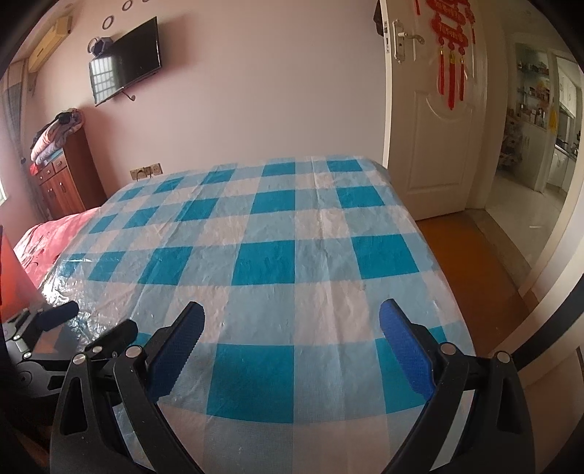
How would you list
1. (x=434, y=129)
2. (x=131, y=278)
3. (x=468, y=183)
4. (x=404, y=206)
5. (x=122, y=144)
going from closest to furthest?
(x=131, y=278) < (x=404, y=206) < (x=434, y=129) < (x=468, y=183) < (x=122, y=144)

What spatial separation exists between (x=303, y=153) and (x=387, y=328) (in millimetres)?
1393

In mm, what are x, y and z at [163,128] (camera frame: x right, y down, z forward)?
(-911, -788, 1230)

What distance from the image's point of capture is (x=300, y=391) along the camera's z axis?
0.118m

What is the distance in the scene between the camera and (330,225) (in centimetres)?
24.4

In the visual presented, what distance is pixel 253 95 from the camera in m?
1.120

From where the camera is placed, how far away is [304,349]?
0.141 metres

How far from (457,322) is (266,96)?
4.534 ft

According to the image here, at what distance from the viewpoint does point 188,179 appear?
396 mm

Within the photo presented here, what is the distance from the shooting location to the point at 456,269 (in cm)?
93.4

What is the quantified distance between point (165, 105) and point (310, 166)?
1.402 meters

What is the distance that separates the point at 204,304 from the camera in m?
0.176

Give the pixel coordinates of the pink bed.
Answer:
(47, 233)

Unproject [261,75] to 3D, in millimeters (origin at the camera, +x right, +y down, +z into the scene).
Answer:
(-186, -960, 1034)

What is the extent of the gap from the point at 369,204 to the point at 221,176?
10.39 inches

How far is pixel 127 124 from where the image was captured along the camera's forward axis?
1176mm

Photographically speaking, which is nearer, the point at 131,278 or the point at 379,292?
the point at 379,292

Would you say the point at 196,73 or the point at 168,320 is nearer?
the point at 168,320
